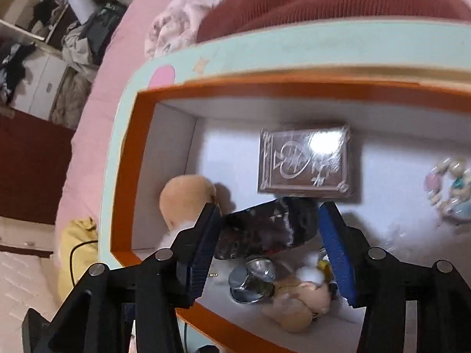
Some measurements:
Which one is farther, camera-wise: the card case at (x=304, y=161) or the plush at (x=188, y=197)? the plush
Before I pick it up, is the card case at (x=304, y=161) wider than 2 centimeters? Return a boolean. true
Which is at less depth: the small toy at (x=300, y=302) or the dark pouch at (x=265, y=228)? the small toy
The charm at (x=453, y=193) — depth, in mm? 111 millimeters
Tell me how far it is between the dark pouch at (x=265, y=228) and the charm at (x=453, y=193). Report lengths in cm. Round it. 12 centimeters
